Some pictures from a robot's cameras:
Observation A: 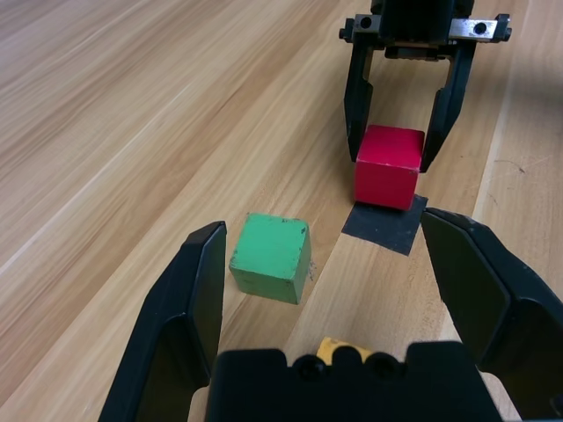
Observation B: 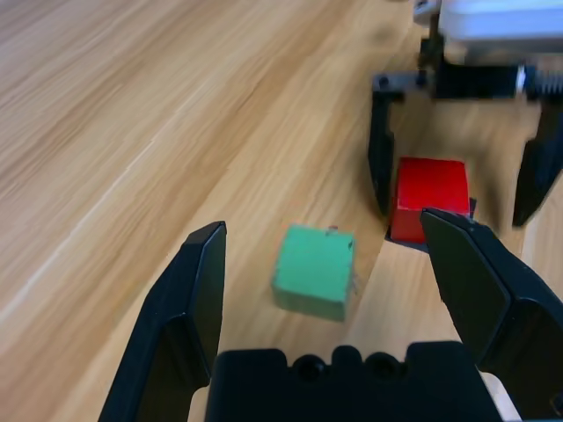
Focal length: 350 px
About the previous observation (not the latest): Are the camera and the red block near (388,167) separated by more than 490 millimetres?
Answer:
no
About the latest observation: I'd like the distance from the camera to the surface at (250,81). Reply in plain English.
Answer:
Roughly 349 millimetres from the viewpoint.
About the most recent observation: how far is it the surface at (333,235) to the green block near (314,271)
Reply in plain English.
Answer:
My estimate is 24 millimetres.
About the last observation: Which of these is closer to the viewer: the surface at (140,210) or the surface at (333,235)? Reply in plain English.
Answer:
The surface at (333,235) is closer to the camera.
